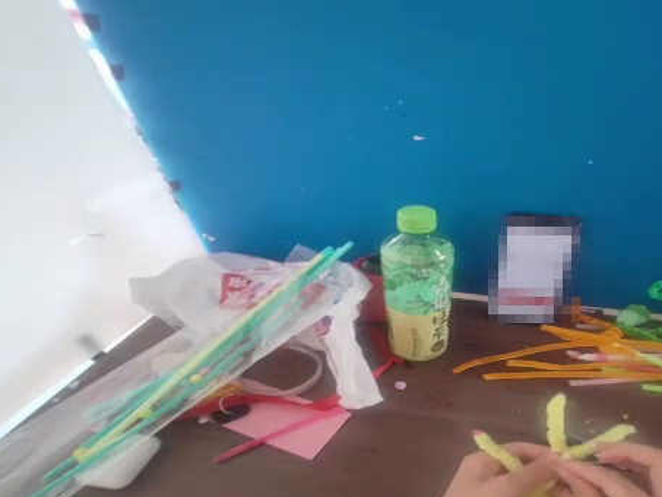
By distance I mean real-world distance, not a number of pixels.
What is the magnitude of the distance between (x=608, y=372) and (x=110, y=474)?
0.447 m

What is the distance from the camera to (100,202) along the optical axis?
1.725 ft

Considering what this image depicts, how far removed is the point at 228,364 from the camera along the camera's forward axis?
0.424 metres

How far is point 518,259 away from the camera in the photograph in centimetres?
44.3

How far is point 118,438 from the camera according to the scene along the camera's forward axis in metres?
0.388

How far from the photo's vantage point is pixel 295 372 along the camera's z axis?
0.468 metres

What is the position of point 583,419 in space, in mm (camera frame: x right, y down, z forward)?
(225, 202, 359)

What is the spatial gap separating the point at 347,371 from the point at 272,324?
0.319ft

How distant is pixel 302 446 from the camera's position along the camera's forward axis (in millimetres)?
382

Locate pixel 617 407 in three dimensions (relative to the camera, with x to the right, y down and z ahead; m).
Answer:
(0.264, 0.193, 0.366)

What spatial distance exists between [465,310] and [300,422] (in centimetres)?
24.3

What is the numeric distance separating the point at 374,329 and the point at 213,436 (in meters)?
0.199

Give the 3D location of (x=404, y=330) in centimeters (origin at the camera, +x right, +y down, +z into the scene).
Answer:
(6.8, 10.2, 43.1)

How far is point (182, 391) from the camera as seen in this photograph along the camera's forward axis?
0.417m

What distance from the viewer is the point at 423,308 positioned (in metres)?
0.398

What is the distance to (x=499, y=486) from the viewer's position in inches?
9.72

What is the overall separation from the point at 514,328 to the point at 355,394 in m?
0.216
